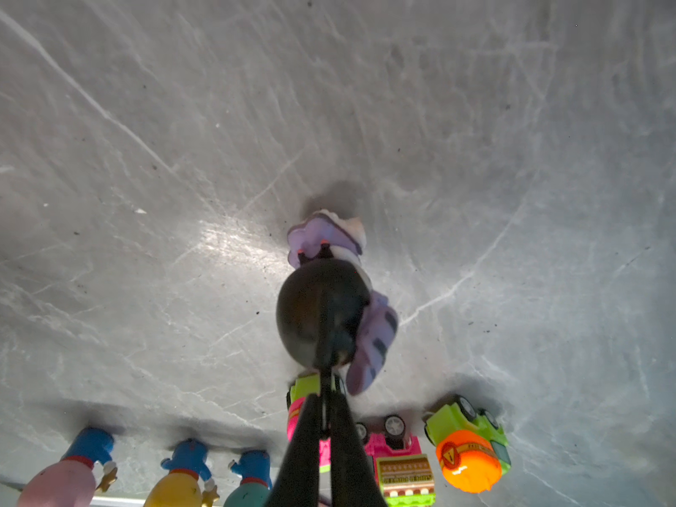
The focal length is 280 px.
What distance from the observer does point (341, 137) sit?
108mm

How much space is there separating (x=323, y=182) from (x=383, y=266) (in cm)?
4.7

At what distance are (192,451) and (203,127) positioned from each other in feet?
0.57

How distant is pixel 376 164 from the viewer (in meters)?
0.11

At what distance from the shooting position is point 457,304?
14.9 centimetres

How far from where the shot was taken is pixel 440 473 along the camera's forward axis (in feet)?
0.71

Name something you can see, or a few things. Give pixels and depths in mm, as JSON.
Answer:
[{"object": "black-purple figurine", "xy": [301, 316], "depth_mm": 90}]

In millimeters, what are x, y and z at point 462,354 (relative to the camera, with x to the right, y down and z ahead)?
(70, 53, 165)

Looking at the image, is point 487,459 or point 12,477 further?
point 12,477

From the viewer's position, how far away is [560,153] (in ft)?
0.40

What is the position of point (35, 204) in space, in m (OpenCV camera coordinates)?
(-0.121, -0.018, 0.107)

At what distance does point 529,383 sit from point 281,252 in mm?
170

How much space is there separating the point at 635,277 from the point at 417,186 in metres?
0.13

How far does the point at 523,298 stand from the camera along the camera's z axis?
15.2 cm

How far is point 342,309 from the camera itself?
89mm

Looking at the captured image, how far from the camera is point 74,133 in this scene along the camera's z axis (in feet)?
0.32

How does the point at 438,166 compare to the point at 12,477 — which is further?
the point at 12,477

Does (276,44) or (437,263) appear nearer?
(276,44)
